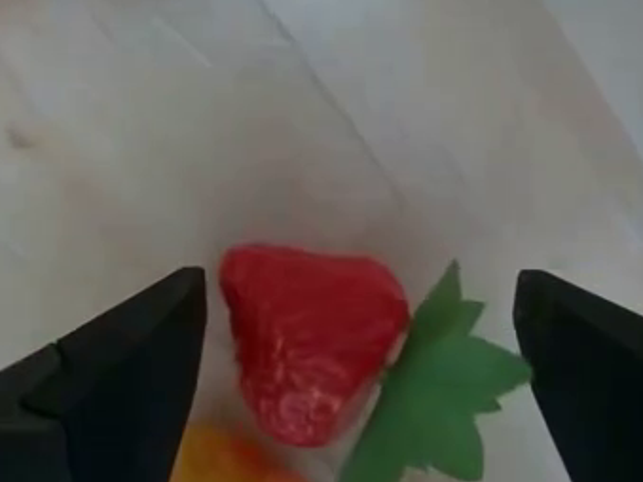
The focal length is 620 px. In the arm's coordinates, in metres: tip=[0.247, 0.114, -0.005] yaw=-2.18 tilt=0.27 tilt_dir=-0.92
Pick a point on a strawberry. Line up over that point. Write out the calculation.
Strawberry: at (308, 338)
Going straight down, the gripper lands at: (364, 293)
Gap right in the picture ~ -0.010 m
Gap up in the picture ~ -0.005 m
Picture right, in the arm's axes = (cos(yaw), sin(yaw)) = (cos(-2.18), sin(-2.18)) = (-0.572, -0.820)
Picture up, in the arm's axes = (-sin(yaw), cos(yaw)) = (0.820, -0.572)
Move = gap right * picture right + gap up * picture up = -0.010 * (-0.572, -0.820) + (-0.005) * (0.820, -0.572) = (0.002, 0.011) m
Goal = tip + move = (0.247, 0.114) + (0.002, 0.011) = (0.249, 0.125) m
Length of the move = sqrt(0.002**2 + 0.011**2) = 0.011 m
Lined up already (within 0.02 m)? 0.011 < 0.02, so yes
